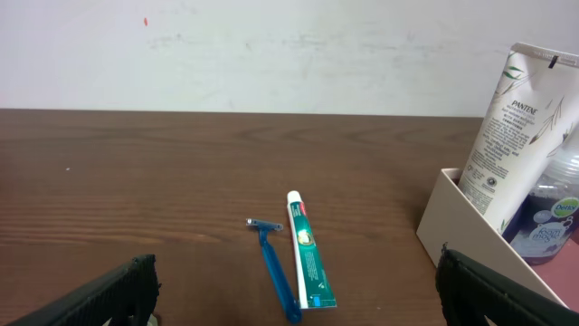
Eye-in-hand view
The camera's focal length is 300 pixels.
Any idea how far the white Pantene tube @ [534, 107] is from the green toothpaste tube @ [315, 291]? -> The Euclidean distance from the white Pantene tube @ [534, 107] to the green toothpaste tube @ [315, 291] measures 0.227 m.
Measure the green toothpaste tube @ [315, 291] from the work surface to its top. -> In this pose, the height of the green toothpaste tube @ [315, 291] is 0.017 m.
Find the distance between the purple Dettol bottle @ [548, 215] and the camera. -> The purple Dettol bottle @ [548, 215] has a depth from the camera of 0.266 m.
